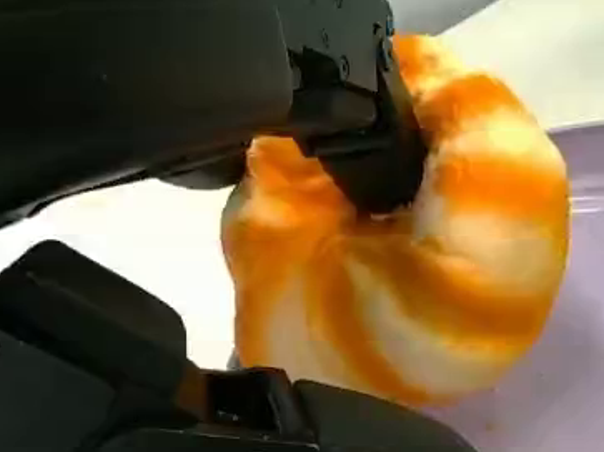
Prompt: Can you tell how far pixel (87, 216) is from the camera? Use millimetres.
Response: approximately 420 mm

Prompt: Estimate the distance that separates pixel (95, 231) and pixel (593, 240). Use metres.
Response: approximately 0.29 m

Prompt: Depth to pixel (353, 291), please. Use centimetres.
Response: approximately 14 cm

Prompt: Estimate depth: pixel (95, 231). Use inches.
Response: approximately 16 in

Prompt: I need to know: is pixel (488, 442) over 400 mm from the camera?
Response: nope

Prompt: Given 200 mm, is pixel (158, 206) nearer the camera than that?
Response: nope

